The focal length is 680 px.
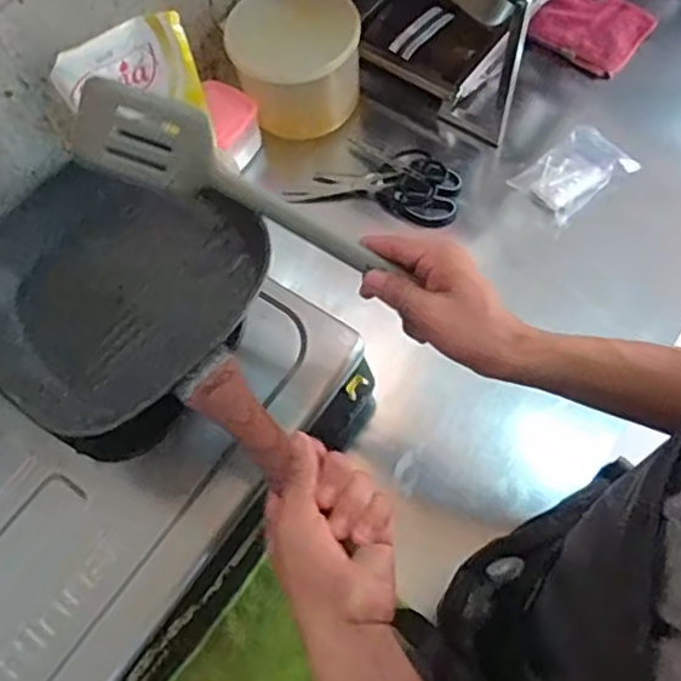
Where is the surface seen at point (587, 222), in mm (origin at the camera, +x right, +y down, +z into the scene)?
(300, -144, 825)

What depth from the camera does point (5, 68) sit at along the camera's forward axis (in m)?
0.65

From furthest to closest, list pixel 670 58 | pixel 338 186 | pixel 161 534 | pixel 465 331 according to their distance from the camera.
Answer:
1. pixel 670 58
2. pixel 338 186
3. pixel 161 534
4. pixel 465 331

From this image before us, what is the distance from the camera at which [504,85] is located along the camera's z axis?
83.1 cm

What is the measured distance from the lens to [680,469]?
289mm

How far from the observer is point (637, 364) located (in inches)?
18.41

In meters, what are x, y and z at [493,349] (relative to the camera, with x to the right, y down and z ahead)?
(0.108, 0.006, 0.479)

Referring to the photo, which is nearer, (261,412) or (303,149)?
(261,412)

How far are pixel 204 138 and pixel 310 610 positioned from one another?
351 mm

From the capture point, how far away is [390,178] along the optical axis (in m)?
0.86

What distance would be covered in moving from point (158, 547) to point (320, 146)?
58.3 cm

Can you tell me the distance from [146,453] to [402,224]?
0.44 meters

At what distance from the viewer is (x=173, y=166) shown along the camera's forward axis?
54.5cm

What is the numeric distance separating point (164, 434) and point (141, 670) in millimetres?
199

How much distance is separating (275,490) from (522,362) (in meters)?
0.19

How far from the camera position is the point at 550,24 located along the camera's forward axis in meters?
0.95

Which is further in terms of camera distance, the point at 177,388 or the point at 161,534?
the point at 161,534

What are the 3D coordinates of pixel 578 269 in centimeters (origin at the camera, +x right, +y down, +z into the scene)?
(27.8, -8.3, 79.3)

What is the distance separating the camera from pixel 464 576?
52.2 centimetres

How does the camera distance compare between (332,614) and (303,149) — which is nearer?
(332,614)

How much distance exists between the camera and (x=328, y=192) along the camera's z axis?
883 millimetres

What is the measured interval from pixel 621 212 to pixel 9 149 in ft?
2.31

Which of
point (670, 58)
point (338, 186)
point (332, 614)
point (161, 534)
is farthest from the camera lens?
point (670, 58)
